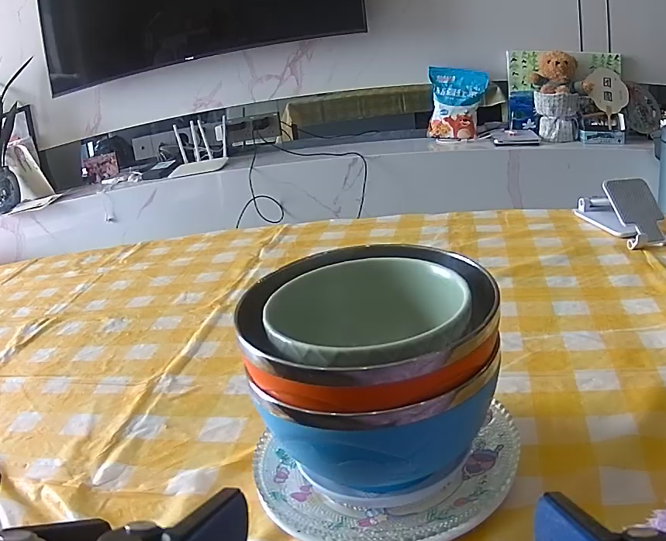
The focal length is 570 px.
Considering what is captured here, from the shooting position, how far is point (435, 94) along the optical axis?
1871mm

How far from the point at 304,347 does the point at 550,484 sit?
161 mm

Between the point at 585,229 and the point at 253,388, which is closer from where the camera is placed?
the point at 253,388

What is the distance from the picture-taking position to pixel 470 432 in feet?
0.846

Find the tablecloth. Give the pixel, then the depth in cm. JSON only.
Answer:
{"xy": [597, 335], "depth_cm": 42.4}

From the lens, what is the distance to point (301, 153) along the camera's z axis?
74.09 inches

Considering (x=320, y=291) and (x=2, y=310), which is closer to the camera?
(x=320, y=291)

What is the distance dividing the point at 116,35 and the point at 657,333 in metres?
2.030

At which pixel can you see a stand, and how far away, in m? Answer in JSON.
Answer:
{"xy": [631, 210], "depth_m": 0.604}

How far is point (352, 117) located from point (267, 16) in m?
0.465

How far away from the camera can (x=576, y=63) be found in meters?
1.713

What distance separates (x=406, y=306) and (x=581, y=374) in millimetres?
166

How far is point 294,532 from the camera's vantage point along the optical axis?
0.879ft

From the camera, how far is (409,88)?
1.916 metres

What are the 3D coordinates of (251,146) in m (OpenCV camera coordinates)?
(-0.292, -0.444, 2.034)

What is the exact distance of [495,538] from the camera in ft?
0.830

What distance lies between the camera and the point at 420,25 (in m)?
1.808

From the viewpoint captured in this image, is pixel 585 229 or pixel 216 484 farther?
pixel 585 229

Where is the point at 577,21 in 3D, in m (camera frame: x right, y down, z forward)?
(0.781, -0.867, 1.704)
